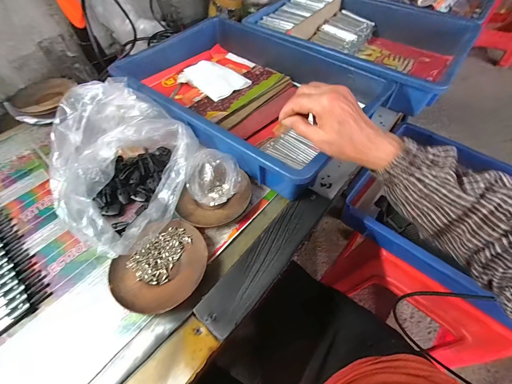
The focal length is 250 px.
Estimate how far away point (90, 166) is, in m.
0.297
